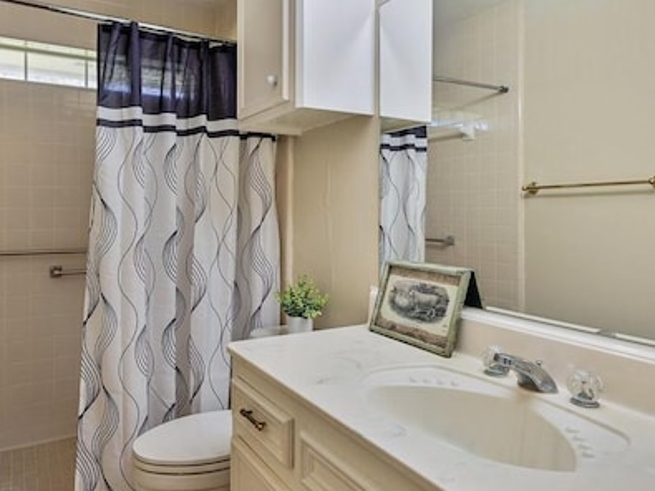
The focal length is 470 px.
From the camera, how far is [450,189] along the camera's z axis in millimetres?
1385

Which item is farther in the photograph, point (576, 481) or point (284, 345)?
point (284, 345)

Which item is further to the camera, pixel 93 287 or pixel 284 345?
pixel 93 287

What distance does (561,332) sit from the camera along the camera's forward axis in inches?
43.5

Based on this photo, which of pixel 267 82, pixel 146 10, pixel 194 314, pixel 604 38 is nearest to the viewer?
pixel 604 38

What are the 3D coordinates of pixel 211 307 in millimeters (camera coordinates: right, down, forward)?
(-491, 256, 1927)

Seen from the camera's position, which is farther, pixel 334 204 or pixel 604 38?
pixel 334 204

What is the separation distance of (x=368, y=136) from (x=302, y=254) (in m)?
0.61

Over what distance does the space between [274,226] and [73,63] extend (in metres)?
1.49

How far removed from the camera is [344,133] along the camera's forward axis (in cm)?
171

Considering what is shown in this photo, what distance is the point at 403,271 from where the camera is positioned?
1.43 meters

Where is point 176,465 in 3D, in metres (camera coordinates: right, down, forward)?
(-0.49, 0.70, 1.49)

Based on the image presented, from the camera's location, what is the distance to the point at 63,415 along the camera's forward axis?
7.98ft

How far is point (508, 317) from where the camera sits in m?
1.23

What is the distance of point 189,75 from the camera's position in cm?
186

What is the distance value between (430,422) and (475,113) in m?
0.81

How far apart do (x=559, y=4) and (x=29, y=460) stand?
2787mm

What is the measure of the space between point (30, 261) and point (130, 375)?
3.46 ft

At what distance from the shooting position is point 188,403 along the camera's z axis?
199 cm

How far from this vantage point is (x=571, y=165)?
1114mm

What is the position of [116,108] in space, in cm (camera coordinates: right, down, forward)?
(-81, -53, 169)

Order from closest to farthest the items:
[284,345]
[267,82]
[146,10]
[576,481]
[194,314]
[576,481] < [284,345] < [267,82] < [194,314] < [146,10]

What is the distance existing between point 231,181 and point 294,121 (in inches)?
15.2
